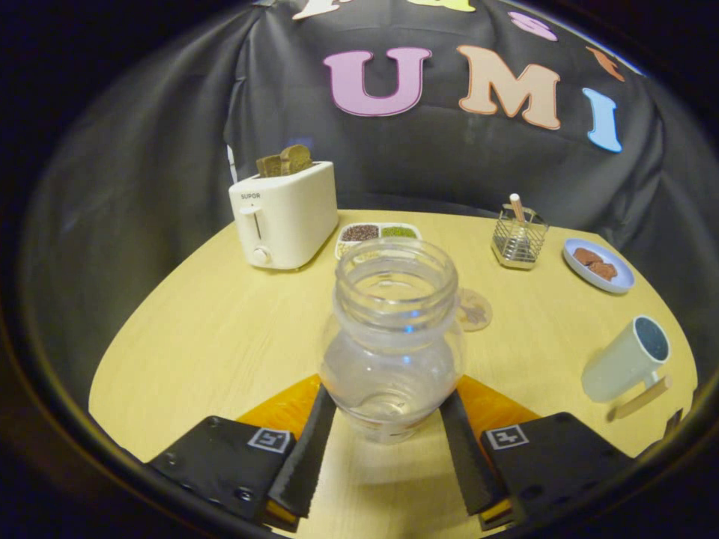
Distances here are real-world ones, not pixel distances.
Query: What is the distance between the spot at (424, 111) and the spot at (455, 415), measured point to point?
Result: about 70.4 centimetres
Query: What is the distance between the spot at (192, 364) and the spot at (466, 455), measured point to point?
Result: about 30.3 centimetres
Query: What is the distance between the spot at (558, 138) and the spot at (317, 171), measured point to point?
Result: about 71.0 centimetres
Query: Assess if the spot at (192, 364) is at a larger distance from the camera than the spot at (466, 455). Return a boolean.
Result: true
